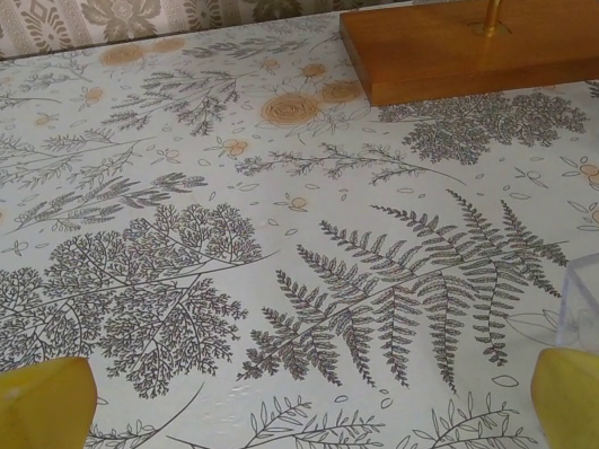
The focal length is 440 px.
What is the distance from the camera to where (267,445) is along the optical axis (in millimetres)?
158

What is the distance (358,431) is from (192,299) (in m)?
0.092

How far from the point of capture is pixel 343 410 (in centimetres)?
16.5

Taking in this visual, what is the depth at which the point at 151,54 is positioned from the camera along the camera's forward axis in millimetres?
379

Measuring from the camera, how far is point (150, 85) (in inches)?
13.51

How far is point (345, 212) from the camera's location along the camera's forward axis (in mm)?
233

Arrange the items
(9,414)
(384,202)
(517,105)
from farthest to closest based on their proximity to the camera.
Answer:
(517,105) > (384,202) > (9,414)

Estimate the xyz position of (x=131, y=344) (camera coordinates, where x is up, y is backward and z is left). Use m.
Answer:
(-0.052, -0.190, 0.072)

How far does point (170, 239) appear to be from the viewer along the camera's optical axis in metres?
0.230

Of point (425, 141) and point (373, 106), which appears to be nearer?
point (425, 141)

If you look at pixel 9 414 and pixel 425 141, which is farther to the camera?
pixel 425 141

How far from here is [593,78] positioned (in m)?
0.303

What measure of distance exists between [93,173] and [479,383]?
0.242 m

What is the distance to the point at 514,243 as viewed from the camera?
21.1 cm

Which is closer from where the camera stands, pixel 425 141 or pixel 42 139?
pixel 425 141

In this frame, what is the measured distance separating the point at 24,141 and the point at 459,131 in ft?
0.960

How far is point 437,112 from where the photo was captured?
0.290 m

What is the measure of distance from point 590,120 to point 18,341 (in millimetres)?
339

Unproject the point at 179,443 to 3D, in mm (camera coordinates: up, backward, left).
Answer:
(-80, -161, 43)

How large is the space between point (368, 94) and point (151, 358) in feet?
0.717

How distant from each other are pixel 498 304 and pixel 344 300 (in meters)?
0.066

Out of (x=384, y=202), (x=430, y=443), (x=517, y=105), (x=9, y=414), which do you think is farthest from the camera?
(x=517, y=105)

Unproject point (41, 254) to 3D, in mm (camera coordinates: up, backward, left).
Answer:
(-16, -229, 135)
